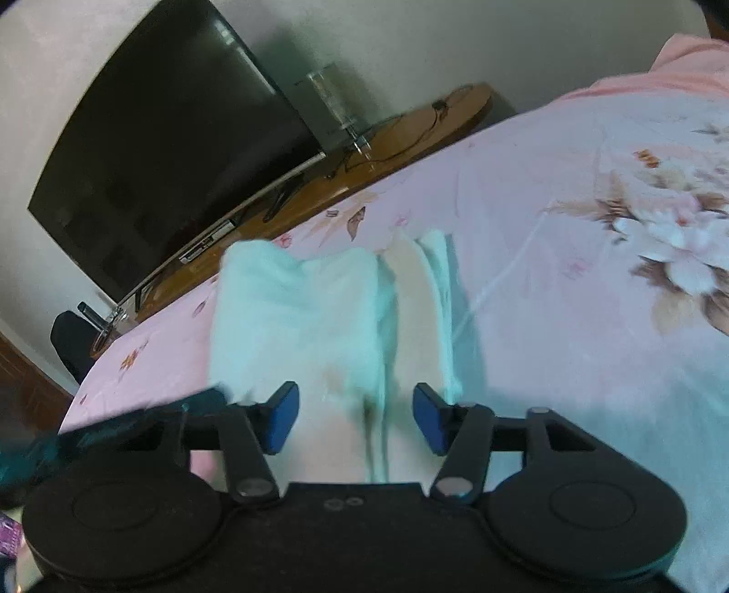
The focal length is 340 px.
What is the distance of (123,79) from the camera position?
2.016ft

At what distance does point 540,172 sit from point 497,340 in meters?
0.20

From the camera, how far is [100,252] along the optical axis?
105.7 cm

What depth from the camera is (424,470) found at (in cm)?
16.2

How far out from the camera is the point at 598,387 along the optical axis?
0.14 meters

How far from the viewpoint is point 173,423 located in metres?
0.08

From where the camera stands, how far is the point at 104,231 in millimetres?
987

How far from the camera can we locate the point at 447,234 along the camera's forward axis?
299mm

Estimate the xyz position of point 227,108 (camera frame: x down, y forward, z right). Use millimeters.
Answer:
(-539, 731, -348)

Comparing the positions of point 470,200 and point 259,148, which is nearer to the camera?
point 470,200

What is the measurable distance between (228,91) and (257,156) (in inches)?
8.21

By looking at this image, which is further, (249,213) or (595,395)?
(249,213)

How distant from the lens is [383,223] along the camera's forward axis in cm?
37.4

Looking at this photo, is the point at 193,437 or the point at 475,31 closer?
the point at 193,437

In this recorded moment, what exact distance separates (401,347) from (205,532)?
175mm

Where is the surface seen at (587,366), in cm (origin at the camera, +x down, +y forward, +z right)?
(2.9, 15.5, 12.6)

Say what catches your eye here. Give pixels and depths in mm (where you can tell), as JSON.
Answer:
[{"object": "dark television", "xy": [169, 151], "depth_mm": 806}, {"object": "garment", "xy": [310, 315]}, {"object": "clear glass stand-piece", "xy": [333, 110]}]

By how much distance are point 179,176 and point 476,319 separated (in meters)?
1.00
